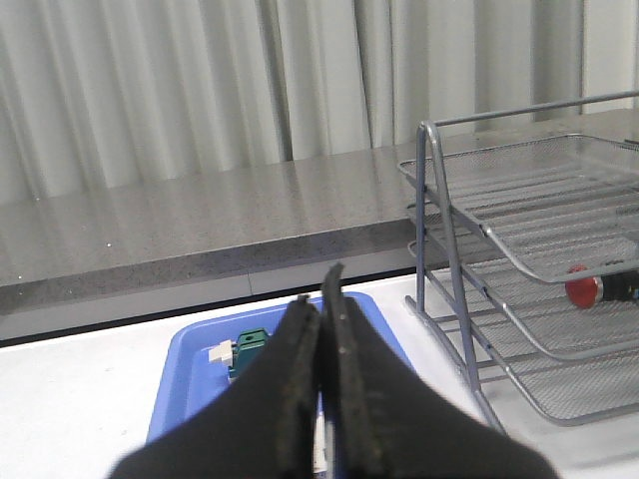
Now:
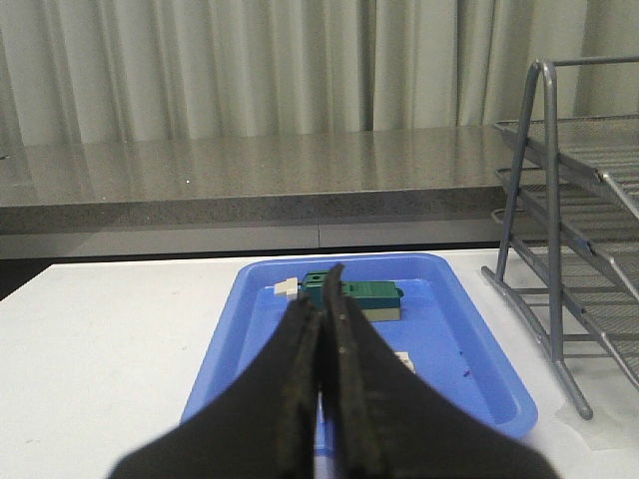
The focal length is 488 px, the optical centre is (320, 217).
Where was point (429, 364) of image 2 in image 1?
hidden
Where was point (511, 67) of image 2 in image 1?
[414, 88]
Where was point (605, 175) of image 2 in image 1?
[488, 230]
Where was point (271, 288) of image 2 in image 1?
[206, 353]
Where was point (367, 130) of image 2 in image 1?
[288, 160]
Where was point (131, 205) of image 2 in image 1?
[50, 281]
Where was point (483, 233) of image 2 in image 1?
[404, 260]
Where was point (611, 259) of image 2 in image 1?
[503, 304]
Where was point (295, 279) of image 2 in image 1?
[228, 342]
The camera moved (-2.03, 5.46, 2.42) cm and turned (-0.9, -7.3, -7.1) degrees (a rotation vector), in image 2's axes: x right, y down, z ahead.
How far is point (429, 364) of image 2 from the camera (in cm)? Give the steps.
Match in image 1: hidden, so can't triangulate
Depth ≈ 45.7 cm
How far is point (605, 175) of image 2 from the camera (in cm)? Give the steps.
Match in image 1: (488, 230)
Lens distortion: small
Without the rotation = (488, 230) rotated by (0.9, 7.3, 7.1) degrees = (558, 249)
Shift in y = 249 - 175 = 74 px
Pixels from centre = 249 - 217 = 32 px
Depth = (focal length · move down - pixels from centre · move ahead) / shift = (488 · 5.46 - 32 · 2.42) / 74 = (2664.48 - 77.44) / 74 = 2587.04 / 74 = 35.0 cm
